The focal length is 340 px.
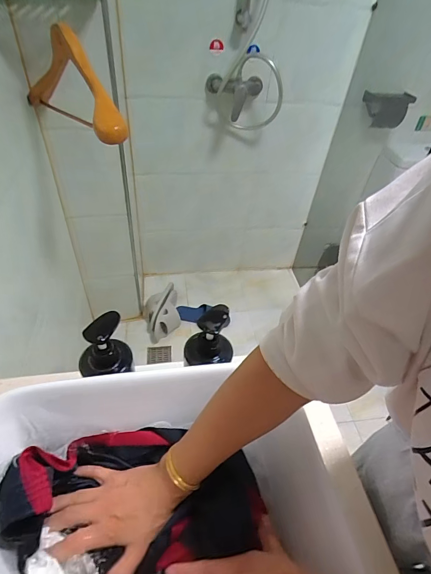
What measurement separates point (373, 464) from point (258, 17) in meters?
1.37

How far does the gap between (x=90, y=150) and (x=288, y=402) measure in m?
0.98

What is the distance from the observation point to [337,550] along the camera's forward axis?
382 millimetres

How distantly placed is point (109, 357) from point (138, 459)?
13.2 centimetres

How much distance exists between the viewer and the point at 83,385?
1.345ft

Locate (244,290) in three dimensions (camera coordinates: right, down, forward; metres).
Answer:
(0.163, 0.018, 1.889)

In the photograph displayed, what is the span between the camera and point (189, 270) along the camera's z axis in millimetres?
1856

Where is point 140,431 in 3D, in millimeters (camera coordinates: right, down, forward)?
(-96, 185, 431)

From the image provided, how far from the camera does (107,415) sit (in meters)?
0.42

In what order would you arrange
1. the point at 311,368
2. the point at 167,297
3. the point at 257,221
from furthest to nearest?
the point at 257,221, the point at 167,297, the point at 311,368

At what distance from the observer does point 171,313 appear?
5.147 feet

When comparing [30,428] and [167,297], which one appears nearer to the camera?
[30,428]

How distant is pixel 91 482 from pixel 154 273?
146.1cm

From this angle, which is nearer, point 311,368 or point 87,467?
point 311,368

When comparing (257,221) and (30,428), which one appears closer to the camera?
(30,428)

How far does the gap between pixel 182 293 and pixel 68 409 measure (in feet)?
4.32

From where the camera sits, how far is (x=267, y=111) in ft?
4.63

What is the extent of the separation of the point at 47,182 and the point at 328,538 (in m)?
1.10

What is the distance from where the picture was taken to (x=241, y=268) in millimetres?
1935

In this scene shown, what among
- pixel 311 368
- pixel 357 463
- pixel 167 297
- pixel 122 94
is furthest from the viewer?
pixel 167 297

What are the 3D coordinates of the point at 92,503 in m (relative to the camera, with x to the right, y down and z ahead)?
(-0.137, 0.242, 0.377)

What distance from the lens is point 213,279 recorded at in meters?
1.89

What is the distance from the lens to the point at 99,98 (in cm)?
61.0
